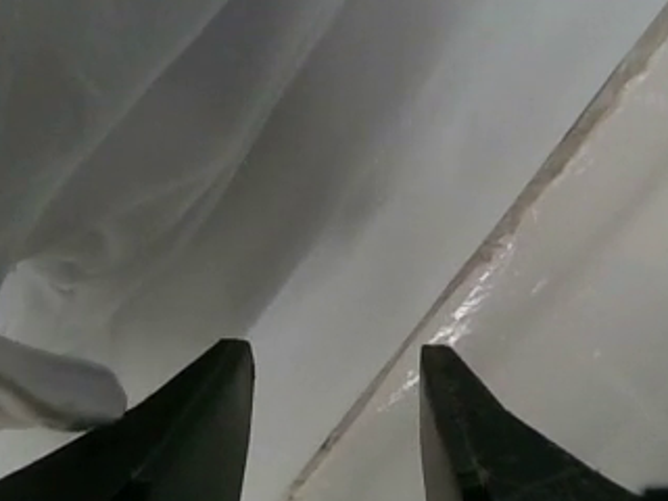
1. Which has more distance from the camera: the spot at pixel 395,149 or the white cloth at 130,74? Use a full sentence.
Between the white cloth at 130,74 and the spot at pixel 395,149, the one lying at greater depth is the spot at pixel 395,149.
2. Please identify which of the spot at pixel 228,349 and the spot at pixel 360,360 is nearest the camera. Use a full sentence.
From the camera's viewpoint, the closer of the spot at pixel 228,349 and the spot at pixel 360,360 is the spot at pixel 228,349.
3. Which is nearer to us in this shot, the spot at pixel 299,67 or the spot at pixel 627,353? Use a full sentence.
Of the spot at pixel 299,67 and the spot at pixel 627,353, the shallower in depth is the spot at pixel 299,67.
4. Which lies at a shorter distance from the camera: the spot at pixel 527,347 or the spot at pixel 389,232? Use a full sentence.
In this photo, of the spot at pixel 527,347 and the spot at pixel 389,232, the one closer to the camera is the spot at pixel 389,232.
